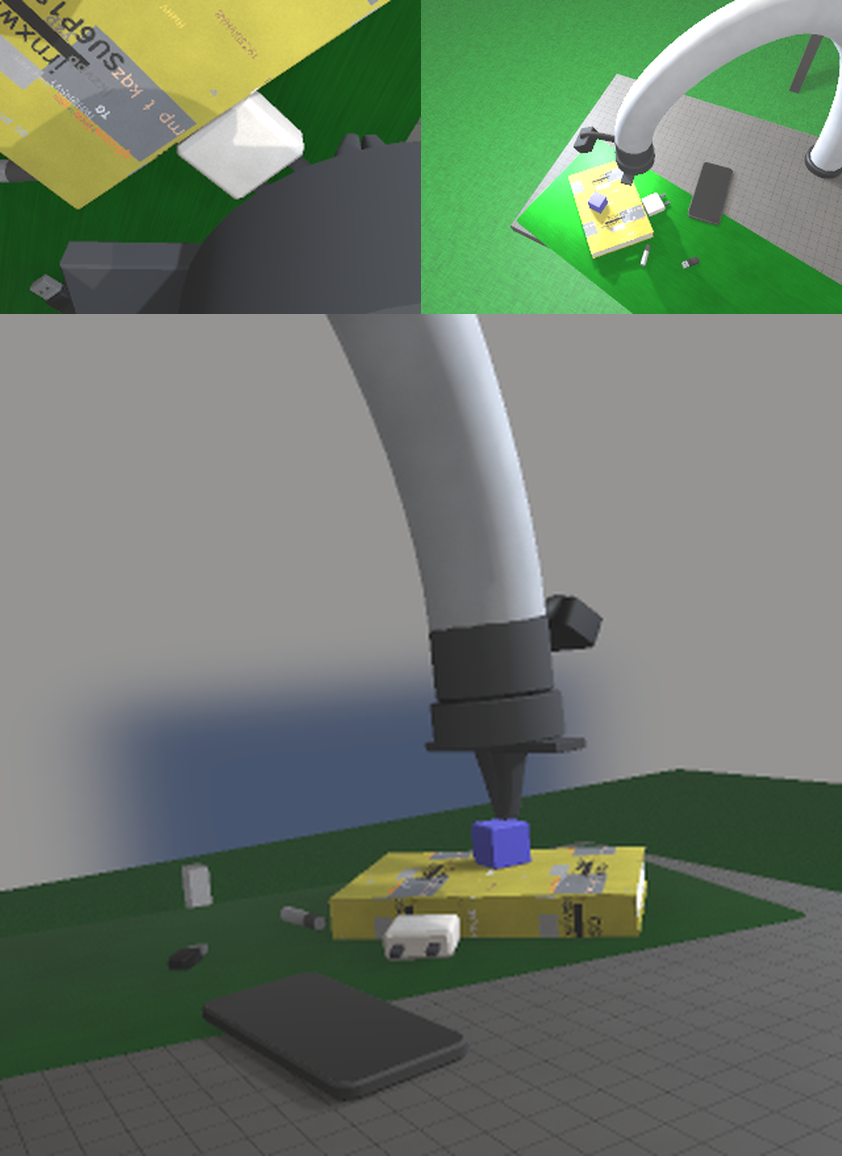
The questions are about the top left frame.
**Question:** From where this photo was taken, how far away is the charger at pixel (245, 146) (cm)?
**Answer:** The estimated depth of the charger at pixel (245, 146) from the camera is 20.6 centimeters.

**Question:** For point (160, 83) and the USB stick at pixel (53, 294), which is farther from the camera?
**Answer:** Seen from the camera, of point (160, 83) and the USB stick at pixel (53, 294) the further one is the USB stick at pixel (53, 294).

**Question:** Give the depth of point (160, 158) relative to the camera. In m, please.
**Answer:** The depth of point (160, 158) is 0.236 meters.

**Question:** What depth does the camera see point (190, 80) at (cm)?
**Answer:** The estimated depth of point (190, 80) from the camera is 17.7 centimeters.

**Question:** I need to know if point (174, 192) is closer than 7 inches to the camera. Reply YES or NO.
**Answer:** NO

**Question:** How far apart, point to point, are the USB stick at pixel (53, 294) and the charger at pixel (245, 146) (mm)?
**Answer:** The distance from the USB stick at pixel (53, 294) to the charger at pixel (245, 146) is 156 millimeters.

